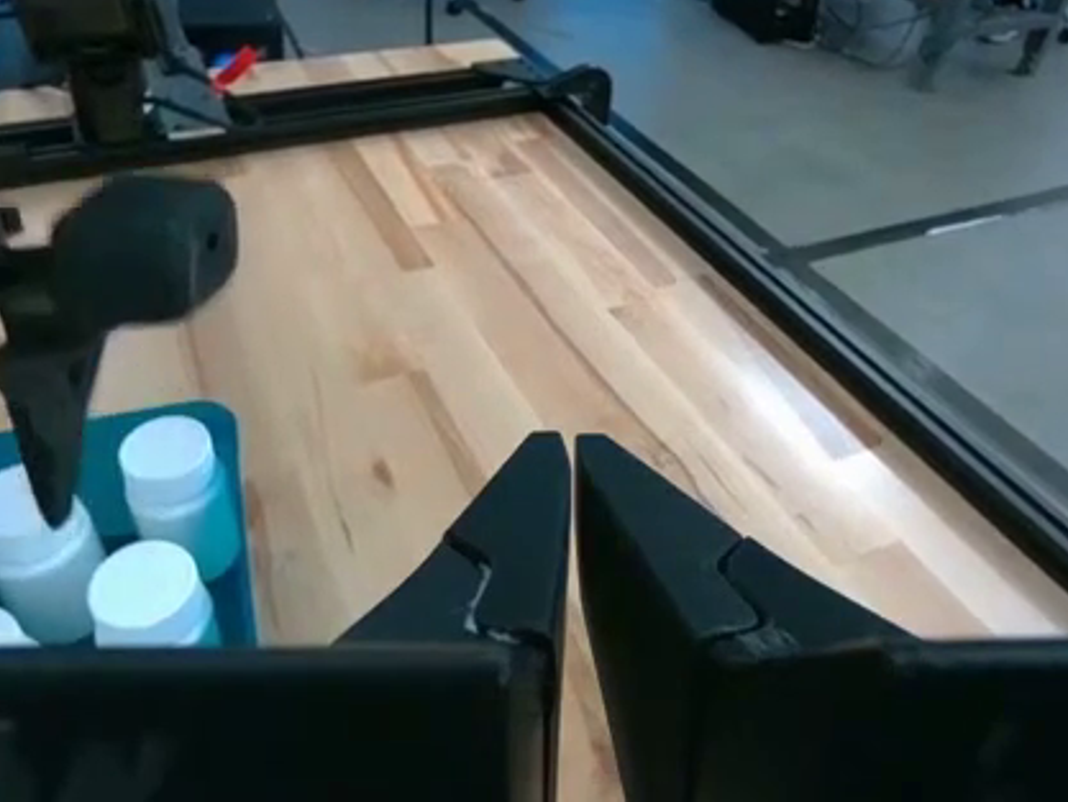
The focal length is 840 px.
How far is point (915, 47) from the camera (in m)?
3.33
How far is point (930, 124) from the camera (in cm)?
293.4
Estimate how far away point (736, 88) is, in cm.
305.7
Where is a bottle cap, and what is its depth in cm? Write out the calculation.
Position in the image: (144, 595)
Opposite edges: (88, 593), (206, 593)
Size in the image = 206 - 88 = 118 px
Actual size ≈ 3.8 cm
Distance from the camera = focal length · actual size / size in the image = 840 · 3.8 / 118 = 27.1 cm
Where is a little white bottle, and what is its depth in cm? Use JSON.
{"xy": [180, 490], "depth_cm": 33.0}
